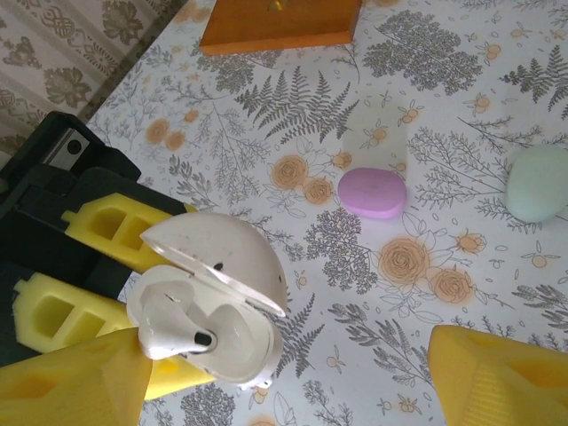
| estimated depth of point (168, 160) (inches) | 17 |
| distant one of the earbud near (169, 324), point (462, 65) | point (462, 65) |
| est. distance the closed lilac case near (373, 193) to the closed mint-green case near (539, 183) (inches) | 5 |
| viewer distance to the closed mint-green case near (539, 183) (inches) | 10 |
